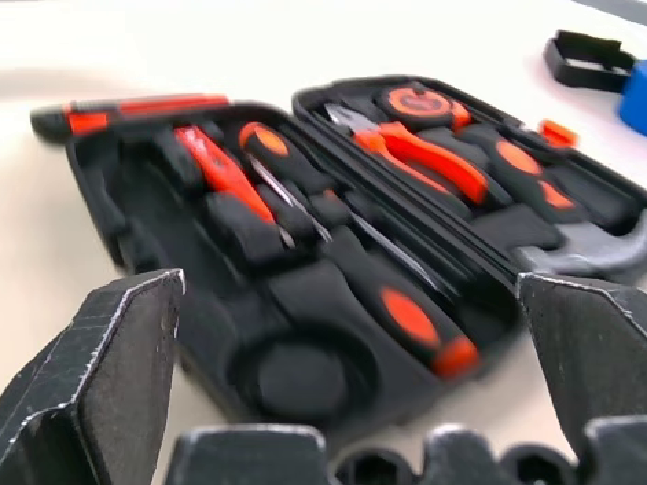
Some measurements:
Seen from the camera, the case at 297,385 lies at a depth of 19.8 cm.
The distance between the lens and the spot at 360,85 is 42.1 cm.
Measured in 3D, the distance from the case at 297,385 to the spot at 528,454 is 15.6 cm.
The spot at 356,313 appears at a camera distance of 22.0 cm.
The z-distance from the camera to the spot at 396,401 is 18.7 cm.
Comparing how far the spot at 282,382 and the spot at 528,454 are from the camera, the nearer is the spot at 528,454.
The spot at 396,401 lies at a distance from the spot at 360,85 of about 29.3 cm.
Seen from the camera, the spot at 113,121 lies at a depth of 32.6 cm.
